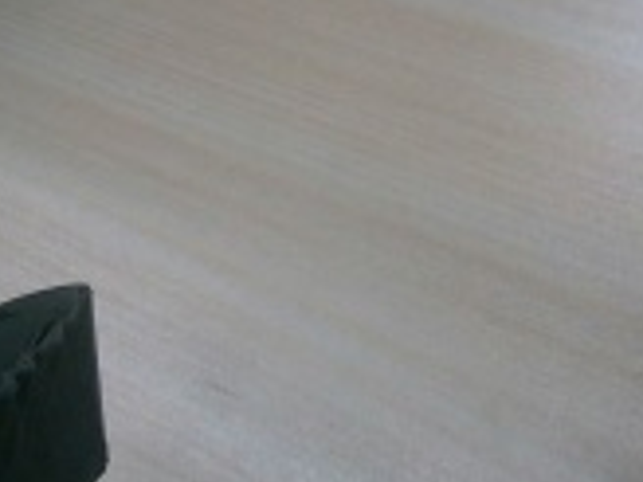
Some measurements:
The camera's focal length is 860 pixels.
I'd like the distance from the camera to the spot at pixel 511,115. Roughly is fine. Reply in plain English.
Roughly 16cm.
What is the distance between the camera and the spot at pixel 590,288? Roughly is fine. Reply in plain English.
That's 13cm.
In three-dimensional space, how far apart are the spot at pixel 590,288 and the spot at pixel 445,213? Roughly is fine. Reply in plain English.
It's about 3cm.
Can you see whether the spot at pixel 550,452 or the spot at pixel 445,213 is farther from the camera? Reply in plain English.
The spot at pixel 445,213 is the farther one.
Straight-line distance, the spot at pixel 515,60 to the spot at pixel 127,268? Roughly is fine. Reply in plain English.
Around 9cm.
Which object has the greater depth, the spot at pixel 127,268 or the spot at pixel 515,60? Reply in plain English.
The spot at pixel 515,60 is more distant.
What distance separates the spot at pixel 119,436 from the camera? Roughly is fine. Reply in plain English.
Close to 13cm.
